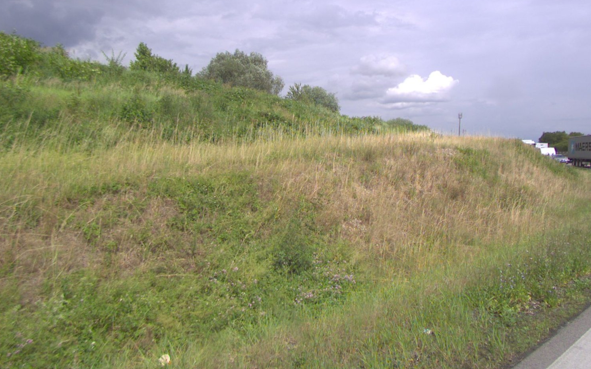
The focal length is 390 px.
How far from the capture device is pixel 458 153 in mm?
14560

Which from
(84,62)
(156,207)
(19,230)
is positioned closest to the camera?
(19,230)

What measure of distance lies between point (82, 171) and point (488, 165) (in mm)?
13605

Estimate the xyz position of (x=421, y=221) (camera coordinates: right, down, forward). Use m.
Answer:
(2.82, 0.80, 8.84)

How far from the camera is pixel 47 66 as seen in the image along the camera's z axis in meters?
17.0

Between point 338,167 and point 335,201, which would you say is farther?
point 338,167

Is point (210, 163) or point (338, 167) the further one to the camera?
point (338, 167)

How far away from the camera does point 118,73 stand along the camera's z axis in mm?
20522

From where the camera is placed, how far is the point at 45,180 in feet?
18.4

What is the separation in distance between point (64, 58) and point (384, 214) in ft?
52.0

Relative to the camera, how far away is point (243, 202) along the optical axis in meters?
6.72

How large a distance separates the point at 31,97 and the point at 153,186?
7.51m

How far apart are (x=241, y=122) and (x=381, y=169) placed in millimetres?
7723

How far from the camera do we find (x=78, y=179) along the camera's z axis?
5.88 metres

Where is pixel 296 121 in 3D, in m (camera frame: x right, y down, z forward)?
(0.05, -2.80, 18.09)

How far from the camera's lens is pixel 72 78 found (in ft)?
54.0

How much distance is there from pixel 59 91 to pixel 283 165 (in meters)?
9.03

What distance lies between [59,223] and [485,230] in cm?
868

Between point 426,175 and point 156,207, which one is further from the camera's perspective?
point 426,175

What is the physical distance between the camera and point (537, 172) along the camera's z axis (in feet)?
61.1

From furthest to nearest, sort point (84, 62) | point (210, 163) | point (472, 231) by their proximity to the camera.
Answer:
point (84, 62), point (472, 231), point (210, 163)

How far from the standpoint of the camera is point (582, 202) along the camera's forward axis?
15.6 meters

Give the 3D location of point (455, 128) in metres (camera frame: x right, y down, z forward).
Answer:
(8.77, -2.97, 21.26)
